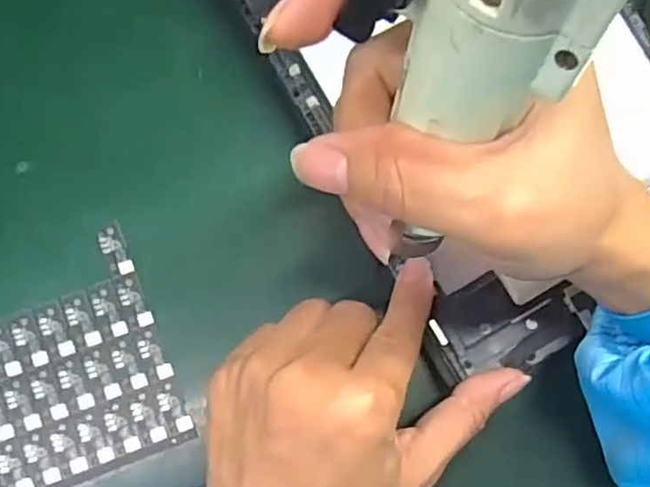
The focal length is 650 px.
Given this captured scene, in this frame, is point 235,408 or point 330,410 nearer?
point 330,410

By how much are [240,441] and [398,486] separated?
2.33 inches

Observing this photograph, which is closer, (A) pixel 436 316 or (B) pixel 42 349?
(A) pixel 436 316

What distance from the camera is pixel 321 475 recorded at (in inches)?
8.41

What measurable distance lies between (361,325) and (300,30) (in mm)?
118

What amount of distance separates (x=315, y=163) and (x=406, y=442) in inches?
4.72

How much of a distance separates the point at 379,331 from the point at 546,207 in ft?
0.344

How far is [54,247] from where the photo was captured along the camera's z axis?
315 mm

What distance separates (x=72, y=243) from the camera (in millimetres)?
315

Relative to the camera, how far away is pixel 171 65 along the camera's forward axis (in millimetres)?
323

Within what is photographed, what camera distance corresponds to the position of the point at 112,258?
30.8 centimetres

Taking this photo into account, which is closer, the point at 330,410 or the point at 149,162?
the point at 330,410

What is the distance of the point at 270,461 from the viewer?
0.218 metres

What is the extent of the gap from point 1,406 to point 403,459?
0.181 meters

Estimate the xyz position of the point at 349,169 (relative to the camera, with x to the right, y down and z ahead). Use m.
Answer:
(0.007, -0.018, 0.169)

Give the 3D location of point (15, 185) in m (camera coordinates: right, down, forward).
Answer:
(-0.137, -0.024, 0.323)

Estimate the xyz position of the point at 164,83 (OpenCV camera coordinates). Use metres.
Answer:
(-0.071, -0.071, 0.324)

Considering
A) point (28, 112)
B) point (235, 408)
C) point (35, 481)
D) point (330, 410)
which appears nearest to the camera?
point (330, 410)

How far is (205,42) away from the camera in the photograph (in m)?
0.321

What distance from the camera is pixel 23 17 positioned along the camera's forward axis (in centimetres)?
33.9

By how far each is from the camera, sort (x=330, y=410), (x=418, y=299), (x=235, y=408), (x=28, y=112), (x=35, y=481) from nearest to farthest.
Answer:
(x=330, y=410), (x=235, y=408), (x=418, y=299), (x=35, y=481), (x=28, y=112)

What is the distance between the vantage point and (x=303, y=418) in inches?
8.38

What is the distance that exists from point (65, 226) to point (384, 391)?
0.179 metres
